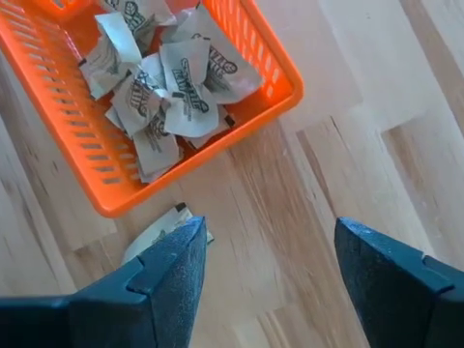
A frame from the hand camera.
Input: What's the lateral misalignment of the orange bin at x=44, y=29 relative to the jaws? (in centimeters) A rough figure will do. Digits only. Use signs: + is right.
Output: -13
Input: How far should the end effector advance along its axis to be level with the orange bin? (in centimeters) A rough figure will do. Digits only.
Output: 11
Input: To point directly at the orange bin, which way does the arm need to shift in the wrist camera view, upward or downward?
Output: up
